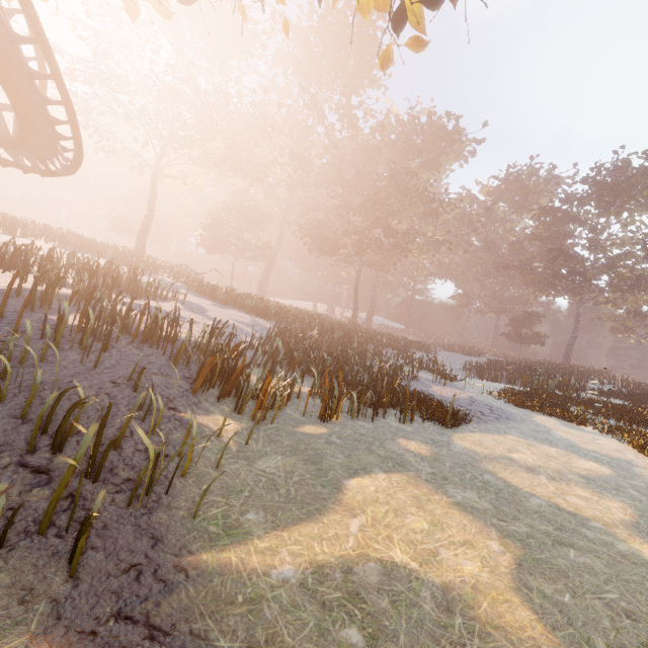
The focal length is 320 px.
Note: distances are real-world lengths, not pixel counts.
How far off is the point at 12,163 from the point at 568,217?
52647 millimetres

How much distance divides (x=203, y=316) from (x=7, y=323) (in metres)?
9.16

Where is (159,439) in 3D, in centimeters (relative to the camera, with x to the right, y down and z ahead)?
(-256, 181, 505)

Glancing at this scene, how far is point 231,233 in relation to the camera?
136 ft

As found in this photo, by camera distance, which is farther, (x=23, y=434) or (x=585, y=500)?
(x=585, y=500)

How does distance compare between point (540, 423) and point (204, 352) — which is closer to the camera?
point (204, 352)

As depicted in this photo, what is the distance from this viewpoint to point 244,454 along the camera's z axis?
5598 mm

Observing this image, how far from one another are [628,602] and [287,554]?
158 inches

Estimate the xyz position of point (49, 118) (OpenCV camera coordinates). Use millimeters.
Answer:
(-6874, -5127, 8102)

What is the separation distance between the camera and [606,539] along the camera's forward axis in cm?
502

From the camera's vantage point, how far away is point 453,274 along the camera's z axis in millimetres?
67250

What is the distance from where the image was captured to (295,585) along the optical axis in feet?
10.7

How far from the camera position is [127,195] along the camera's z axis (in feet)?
174

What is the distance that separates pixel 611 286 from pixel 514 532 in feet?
144

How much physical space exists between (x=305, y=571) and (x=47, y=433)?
3.66 meters

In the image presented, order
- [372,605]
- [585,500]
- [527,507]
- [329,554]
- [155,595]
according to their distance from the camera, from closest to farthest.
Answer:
[155,595], [372,605], [329,554], [527,507], [585,500]

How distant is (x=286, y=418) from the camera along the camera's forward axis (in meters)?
7.86

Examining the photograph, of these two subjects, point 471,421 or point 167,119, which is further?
point 167,119

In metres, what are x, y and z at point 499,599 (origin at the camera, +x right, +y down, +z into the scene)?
(1.92, 3.02, 3.54)

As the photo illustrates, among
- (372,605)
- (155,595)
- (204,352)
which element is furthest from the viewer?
(204,352)

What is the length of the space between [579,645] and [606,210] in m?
49.4

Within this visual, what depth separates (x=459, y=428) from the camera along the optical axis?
31.7ft

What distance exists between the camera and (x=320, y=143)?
55.4 meters
